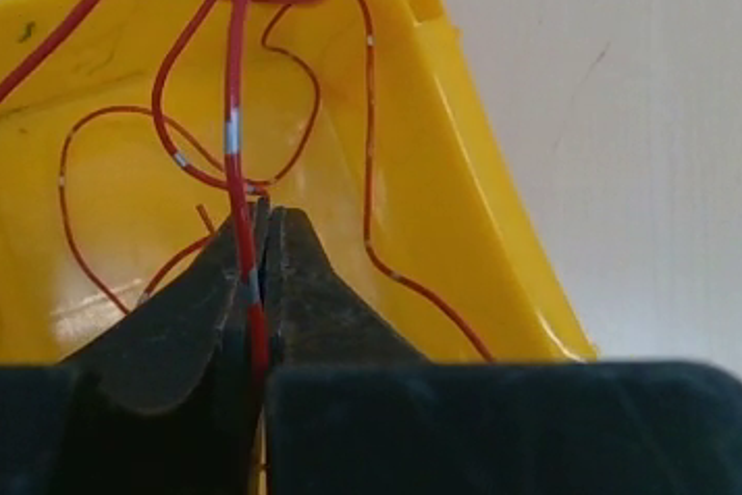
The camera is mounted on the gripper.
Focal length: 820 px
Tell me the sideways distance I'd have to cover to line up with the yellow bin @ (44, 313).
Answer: 6 centimeters left.
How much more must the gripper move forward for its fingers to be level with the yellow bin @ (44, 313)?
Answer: Close to 2 centimeters.
